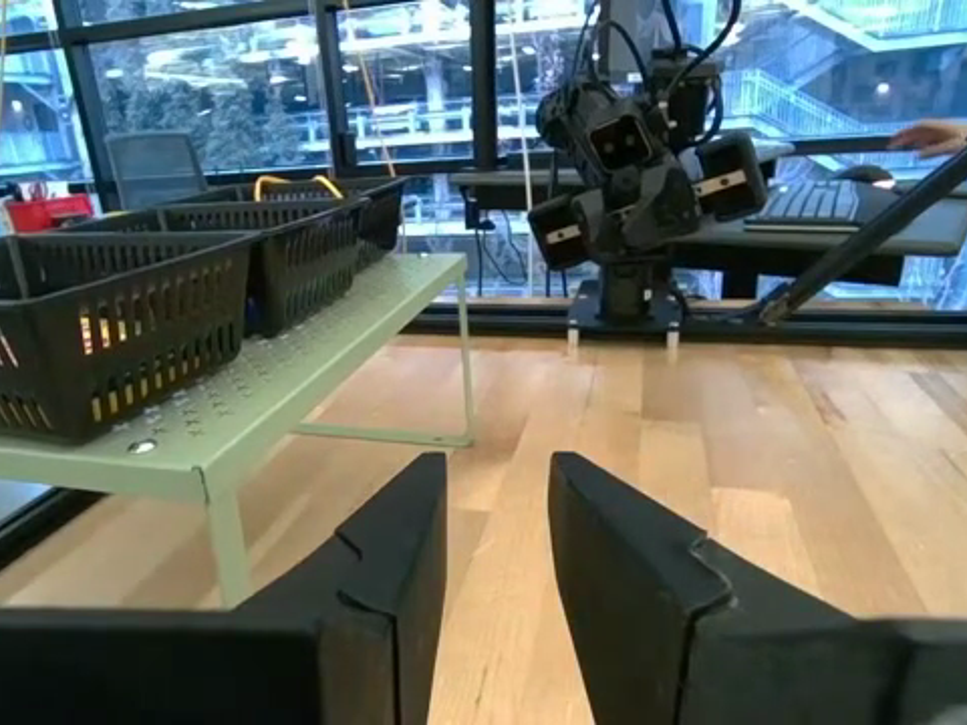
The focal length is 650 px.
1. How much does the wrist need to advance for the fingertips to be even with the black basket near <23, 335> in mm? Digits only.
86
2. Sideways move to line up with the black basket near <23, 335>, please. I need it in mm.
132 left
